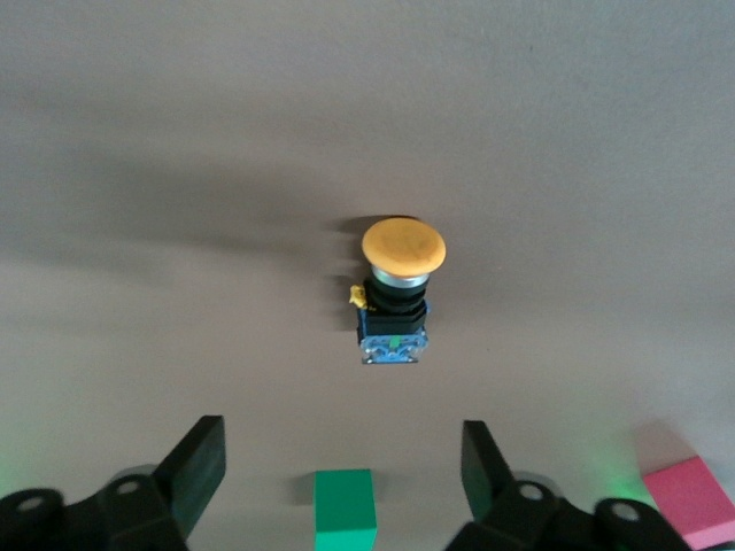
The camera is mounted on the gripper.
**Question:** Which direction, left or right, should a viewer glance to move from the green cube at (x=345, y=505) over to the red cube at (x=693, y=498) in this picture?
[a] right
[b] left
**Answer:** a

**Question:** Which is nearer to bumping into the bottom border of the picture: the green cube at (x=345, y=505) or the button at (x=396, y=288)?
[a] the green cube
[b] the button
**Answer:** a

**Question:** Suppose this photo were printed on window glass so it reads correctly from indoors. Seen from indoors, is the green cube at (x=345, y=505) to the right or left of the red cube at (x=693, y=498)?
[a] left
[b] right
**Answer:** a

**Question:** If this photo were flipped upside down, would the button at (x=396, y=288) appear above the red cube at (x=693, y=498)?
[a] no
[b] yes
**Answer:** a

